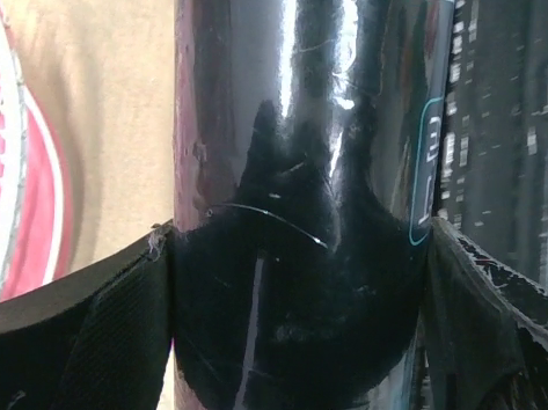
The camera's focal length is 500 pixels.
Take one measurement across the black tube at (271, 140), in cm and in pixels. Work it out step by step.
Real span ≈ 5.9 cm
Endpoints: (175, 139), (438, 142)
Span in pixels = √((438 - 175)² + (142 - 139)²) = 263 px
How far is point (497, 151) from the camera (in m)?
0.266
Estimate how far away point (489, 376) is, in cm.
9.2
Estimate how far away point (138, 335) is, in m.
0.108
